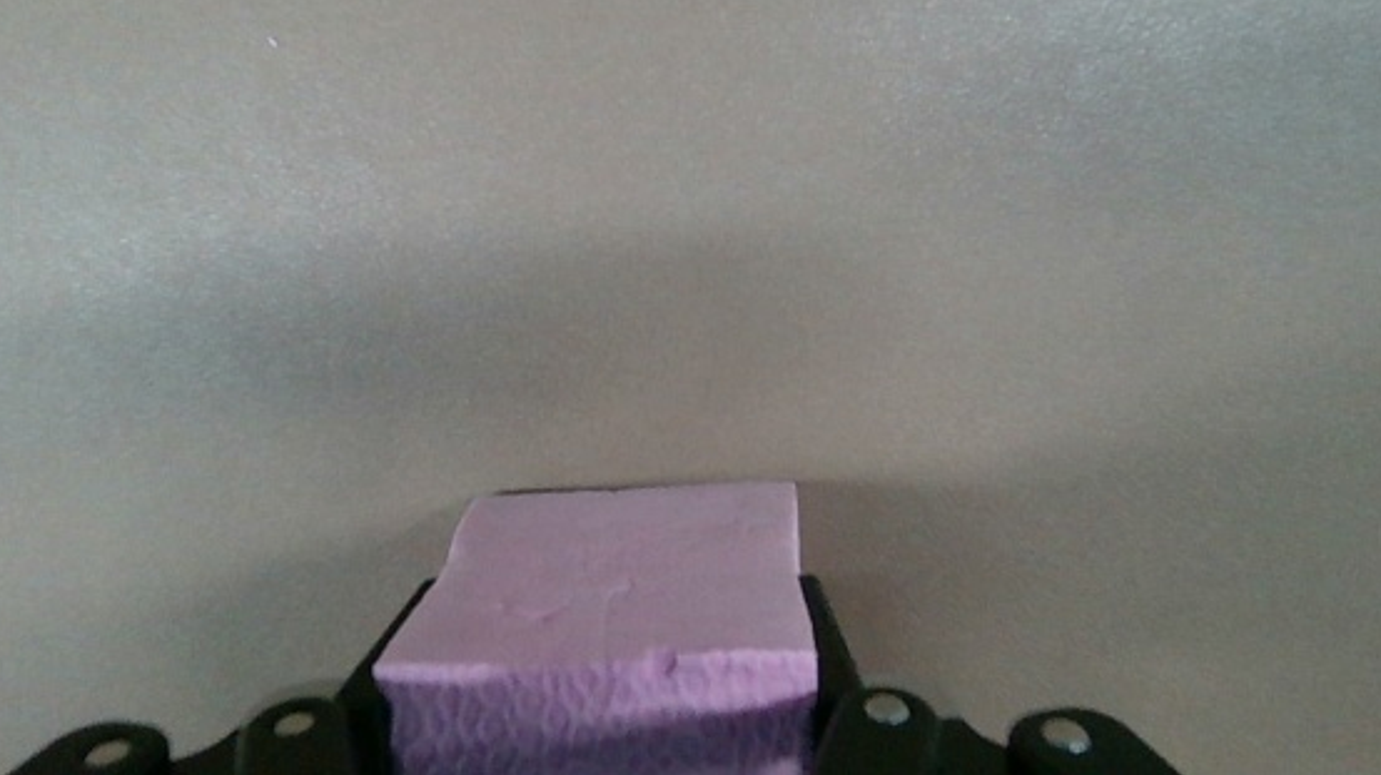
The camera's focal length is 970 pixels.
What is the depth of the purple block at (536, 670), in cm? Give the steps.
Physical size ≈ 5.6 cm
Edges: (375, 670), (816, 670)
Size in the image = 816 - 375 = 441 px
Depth = focal length * physical size / size in the image = 970 * 5.6 / 441 = 12.3 cm
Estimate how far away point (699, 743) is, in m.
0.120
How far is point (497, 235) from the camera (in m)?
0.178
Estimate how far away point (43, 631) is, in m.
0.197
